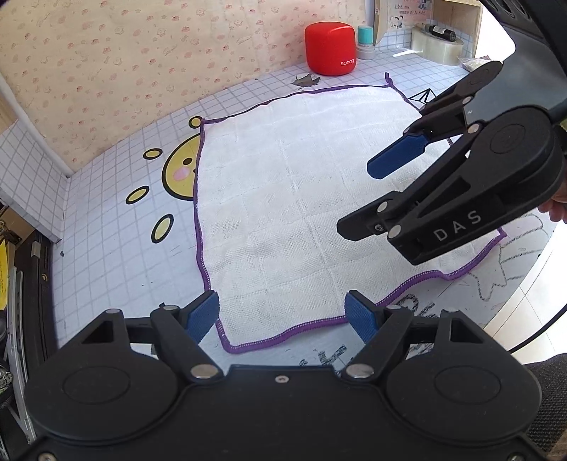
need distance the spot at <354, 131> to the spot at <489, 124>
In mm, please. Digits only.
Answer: 199
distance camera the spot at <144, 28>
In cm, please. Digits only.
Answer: 22.7
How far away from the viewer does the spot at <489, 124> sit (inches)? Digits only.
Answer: 3.2
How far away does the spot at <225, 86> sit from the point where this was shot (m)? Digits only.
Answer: 0.365
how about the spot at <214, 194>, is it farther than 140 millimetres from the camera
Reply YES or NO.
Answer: YES
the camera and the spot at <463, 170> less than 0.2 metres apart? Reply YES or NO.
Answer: YES
